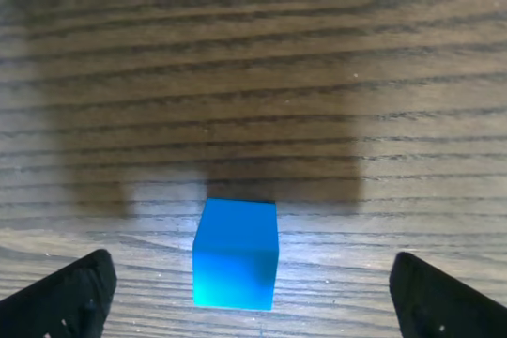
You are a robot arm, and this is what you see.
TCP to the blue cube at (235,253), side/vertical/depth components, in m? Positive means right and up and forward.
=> [-0.006, +0.009, -0.003]
